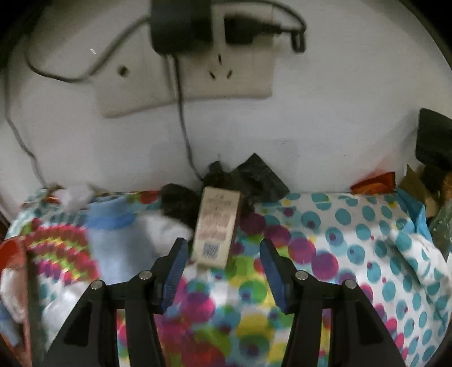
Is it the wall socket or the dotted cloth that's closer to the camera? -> the wall socket
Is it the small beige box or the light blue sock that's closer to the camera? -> the light blue sock
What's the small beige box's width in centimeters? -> roughly 3.1 centimeters
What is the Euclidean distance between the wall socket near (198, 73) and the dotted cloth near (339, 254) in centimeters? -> roughly 21.2 centimeters
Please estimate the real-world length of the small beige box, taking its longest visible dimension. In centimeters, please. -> roughly 6.2 centimeters
